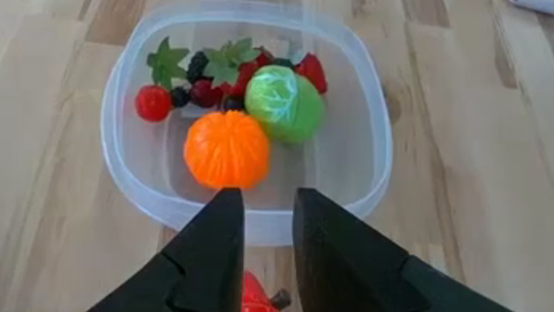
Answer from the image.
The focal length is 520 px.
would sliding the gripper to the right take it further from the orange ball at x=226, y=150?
Yes.

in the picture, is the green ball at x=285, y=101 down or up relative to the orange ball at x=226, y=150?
Up.

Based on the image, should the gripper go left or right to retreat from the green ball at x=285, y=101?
Left.

